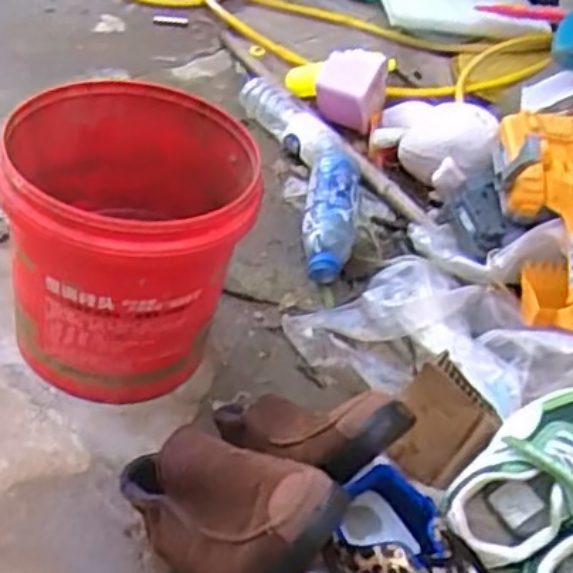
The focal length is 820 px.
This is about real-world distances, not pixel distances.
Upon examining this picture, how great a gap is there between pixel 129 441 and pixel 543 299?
1.623 ft

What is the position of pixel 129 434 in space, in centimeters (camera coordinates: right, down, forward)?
(-16.7, 15.8, 86.5)

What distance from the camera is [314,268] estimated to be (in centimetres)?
105.7

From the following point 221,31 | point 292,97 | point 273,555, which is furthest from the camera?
point 221,31

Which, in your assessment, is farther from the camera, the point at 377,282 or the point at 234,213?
the point at 377,282

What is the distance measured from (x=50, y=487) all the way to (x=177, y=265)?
259mm

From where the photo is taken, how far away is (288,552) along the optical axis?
556 mm

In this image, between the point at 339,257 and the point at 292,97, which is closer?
the point at 339,257

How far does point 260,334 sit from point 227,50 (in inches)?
24.71

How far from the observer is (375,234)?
1146mm

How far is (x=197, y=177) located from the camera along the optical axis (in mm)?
934

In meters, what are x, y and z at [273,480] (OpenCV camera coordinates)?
(-0.010, 0.137, 0.587)

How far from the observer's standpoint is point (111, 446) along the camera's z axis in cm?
84.3

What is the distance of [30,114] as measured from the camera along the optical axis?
84.8cm

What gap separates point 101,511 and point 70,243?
0.268 m

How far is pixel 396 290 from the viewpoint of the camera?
3.396 feet

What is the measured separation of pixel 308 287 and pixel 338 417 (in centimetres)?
44.5

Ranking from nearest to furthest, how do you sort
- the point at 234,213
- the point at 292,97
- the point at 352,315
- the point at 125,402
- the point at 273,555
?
the point at 273,555 → the point at 234,213 → the point at 125,402 → the point at 352,315 → the point at 292,97

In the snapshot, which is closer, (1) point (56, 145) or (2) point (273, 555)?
(2) point (273, 555)

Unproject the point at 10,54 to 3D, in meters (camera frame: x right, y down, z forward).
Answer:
(-0.462, -0.389, 1.322)

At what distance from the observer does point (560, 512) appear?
2.033ft

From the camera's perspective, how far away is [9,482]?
2.610 ft

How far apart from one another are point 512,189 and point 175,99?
1.401ft
